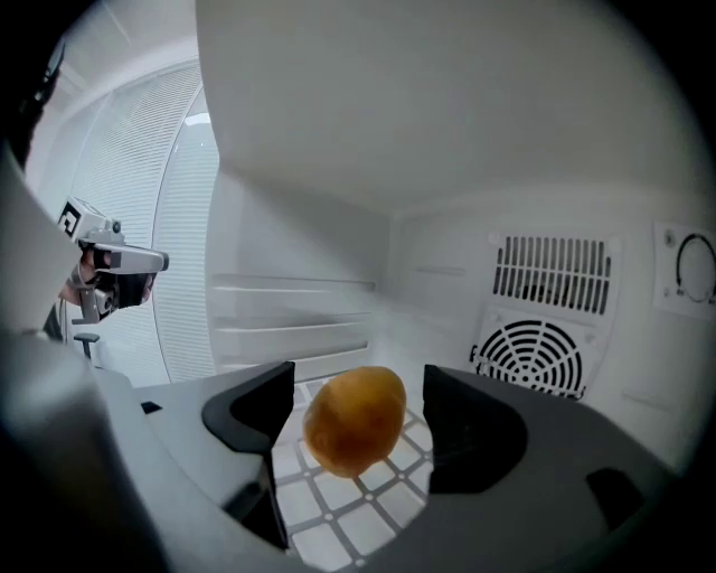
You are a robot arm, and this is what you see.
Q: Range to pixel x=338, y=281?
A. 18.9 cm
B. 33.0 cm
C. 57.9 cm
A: A
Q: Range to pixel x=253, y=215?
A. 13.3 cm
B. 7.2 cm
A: A
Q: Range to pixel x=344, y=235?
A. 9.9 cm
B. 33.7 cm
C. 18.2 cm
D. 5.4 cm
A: C
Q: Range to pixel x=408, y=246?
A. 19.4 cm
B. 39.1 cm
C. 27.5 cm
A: A
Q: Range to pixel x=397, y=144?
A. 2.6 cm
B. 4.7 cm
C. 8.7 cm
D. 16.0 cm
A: C
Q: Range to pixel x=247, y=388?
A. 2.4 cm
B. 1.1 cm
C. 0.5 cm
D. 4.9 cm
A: D
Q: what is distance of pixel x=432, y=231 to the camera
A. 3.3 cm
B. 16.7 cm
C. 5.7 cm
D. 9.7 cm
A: B
